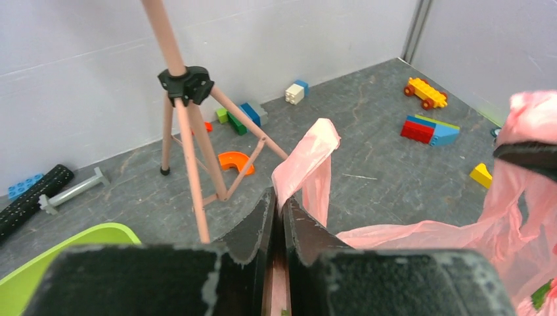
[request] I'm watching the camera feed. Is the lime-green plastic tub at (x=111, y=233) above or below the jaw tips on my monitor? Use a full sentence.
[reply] The lime-green plastic tub at (x=111, y=233) appears below the jaw tips in the image.
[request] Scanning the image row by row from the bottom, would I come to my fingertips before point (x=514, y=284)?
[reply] No.
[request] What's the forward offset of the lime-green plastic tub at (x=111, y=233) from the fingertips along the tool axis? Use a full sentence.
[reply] Only counting the approach direction, the lime-green plastic tub at (x=111, y=233) is forward of the fingertip plane by 11.9 centimeters.
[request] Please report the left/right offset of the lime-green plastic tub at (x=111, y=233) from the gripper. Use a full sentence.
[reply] The lateral offset of the lime-green plastic tub at (x=111, y=233) from the gripper fingertips is 27.5 centimeters to the left.
